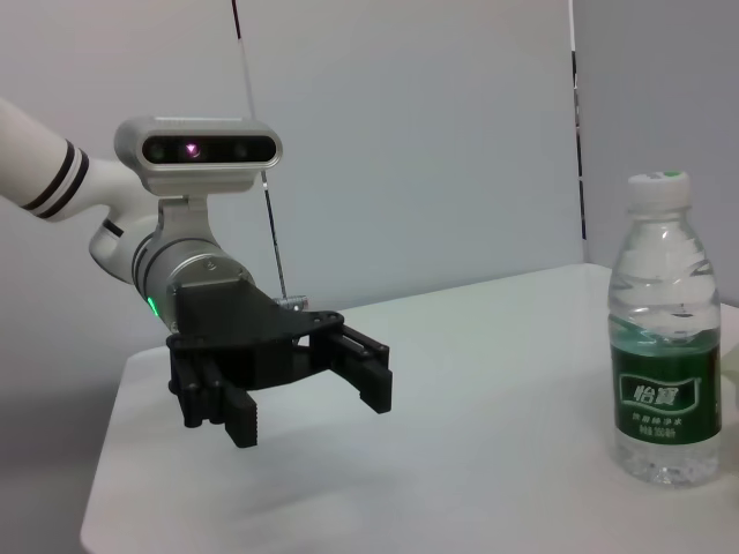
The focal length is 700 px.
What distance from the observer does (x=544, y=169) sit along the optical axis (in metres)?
0.91

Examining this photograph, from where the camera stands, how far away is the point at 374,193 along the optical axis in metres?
0.87

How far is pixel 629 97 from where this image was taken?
0.80m

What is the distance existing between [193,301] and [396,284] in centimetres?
53.2

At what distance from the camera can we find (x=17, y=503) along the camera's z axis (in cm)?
84.9

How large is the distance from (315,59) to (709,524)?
25.08 inches

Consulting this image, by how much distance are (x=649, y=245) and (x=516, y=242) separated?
1.756ft

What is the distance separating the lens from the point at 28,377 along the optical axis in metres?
0.82

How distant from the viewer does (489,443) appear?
0.49 metres

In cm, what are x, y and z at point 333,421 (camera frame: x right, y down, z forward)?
(-3.5, 11.5, 56.2)

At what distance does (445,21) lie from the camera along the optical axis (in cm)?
83.9

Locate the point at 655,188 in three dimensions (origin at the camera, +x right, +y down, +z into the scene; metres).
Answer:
(0.149, -0.048, 0.376)

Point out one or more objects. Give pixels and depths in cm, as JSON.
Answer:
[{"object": "bottle", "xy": [664, 359], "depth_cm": 39.2}]

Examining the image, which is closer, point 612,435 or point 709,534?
point 709,534

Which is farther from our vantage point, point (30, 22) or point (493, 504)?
point (30, 22)

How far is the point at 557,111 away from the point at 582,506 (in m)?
0.61

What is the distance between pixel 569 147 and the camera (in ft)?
2.98

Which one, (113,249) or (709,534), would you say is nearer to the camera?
(709,534)
